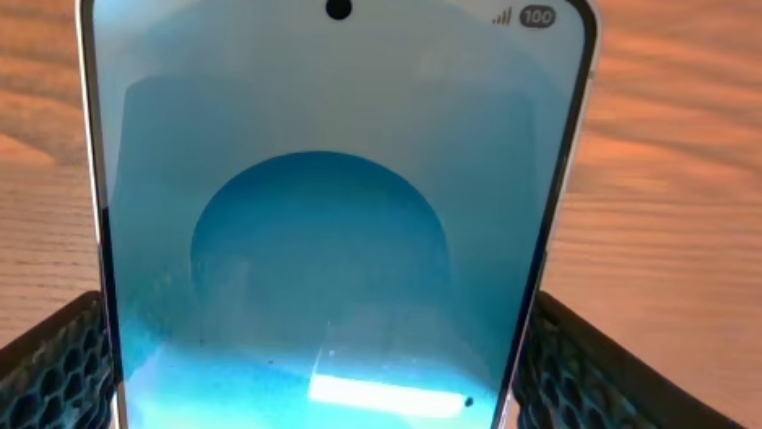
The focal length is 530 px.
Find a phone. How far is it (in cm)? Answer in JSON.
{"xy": [333, 99], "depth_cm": 7.5}
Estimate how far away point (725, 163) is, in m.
0.182
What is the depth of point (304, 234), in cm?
8.2
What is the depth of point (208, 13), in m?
0.072
